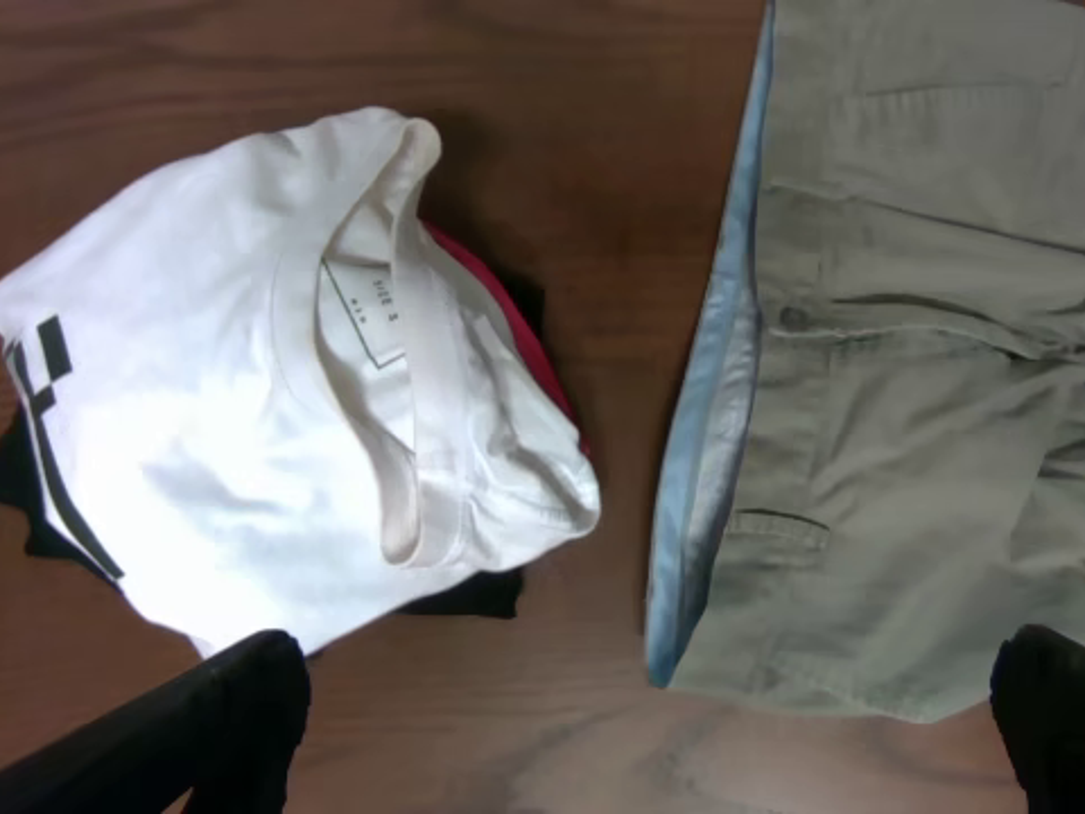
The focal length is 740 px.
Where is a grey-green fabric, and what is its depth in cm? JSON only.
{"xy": [1059, 451], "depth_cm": 40.7}
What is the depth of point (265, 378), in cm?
26.7
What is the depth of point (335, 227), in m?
0.294
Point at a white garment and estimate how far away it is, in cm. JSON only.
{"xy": [310, 442], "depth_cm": 27.6}
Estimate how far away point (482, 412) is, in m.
0.301
